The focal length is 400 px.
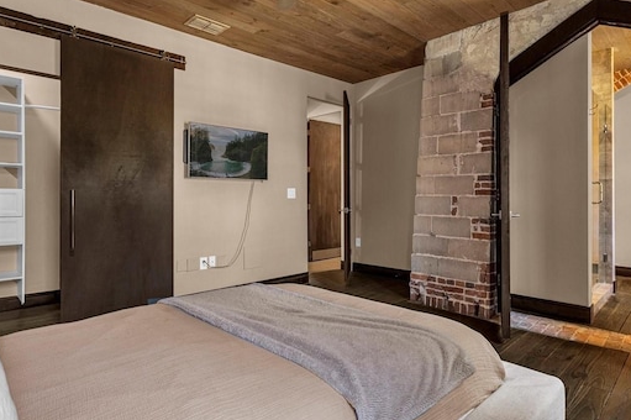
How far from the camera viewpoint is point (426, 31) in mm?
3865

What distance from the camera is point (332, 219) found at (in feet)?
23.6

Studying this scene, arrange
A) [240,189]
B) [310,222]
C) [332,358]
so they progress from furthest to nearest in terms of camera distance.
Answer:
[310,222] → [240,189] → [332,358]

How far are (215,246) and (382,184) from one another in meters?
2.39

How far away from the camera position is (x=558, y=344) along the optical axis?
2962 mm

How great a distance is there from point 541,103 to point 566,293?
68.3 inches

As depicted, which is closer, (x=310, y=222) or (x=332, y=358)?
(x=332, y=358)

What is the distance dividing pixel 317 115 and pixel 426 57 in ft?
9.26

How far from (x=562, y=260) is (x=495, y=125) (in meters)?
1.34

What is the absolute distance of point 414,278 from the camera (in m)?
4.17

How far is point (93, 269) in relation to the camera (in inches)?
131

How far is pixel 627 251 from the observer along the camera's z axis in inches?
209

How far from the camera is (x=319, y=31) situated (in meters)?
3.87

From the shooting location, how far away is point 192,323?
1.58 metres

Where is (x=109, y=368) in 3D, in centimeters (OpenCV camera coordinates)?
(-58, 44, 113)

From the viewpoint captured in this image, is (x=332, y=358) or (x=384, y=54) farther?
(x=384, y=54)

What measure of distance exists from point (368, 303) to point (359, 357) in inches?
24.7

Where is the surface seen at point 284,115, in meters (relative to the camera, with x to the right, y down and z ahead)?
(-0.38, -1.15, 4.84)

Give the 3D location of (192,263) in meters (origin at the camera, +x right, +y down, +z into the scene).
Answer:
(-1.25, 0.54, 4.04)

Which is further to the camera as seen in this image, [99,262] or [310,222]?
[310,222]

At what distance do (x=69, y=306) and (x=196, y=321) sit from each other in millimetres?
2192

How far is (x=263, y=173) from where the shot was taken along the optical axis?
4581 mm

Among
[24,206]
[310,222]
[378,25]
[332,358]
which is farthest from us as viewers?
[310,222]
